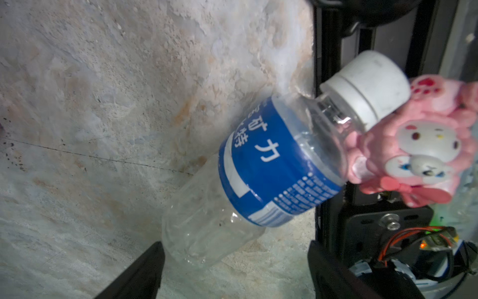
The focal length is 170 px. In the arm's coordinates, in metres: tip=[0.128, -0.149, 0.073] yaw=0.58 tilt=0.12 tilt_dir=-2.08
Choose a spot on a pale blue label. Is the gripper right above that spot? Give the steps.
Pale blue label: pixel (274, 184)
Going straight down, the gripper lands at: (244, 171)
Error right in the image: about 0.018 m
Error up in the image: about 0.038 m (measured in the arm's xy plane; from this camera angle, the point appears below the landing spot)
Image right, in the arm's axes = (cos(yaw), sin(yaw)) = (cos(0.58), sin(0.58)) = (0.836, 0.548)
Image up, in the arm's axes = (-sin(yaw), cos(yaw)) = (-0.548, 0.836)
Move = error right * image right + error up * image up = 0.018 * (0.836, 0.548) + 0.038 * (-0.548, 0.836) = (-0.006, 0.042) m
New position = tip + move = (0.128, -0.149) + (-0.006, 0.042) = (0.122, -0.107) m
Distance to move = sqrt((-0.006)^2 + 0.042^2) = 0.042 m
Lined up (within 0.02 m)? 0.042 >= 0.02, so no
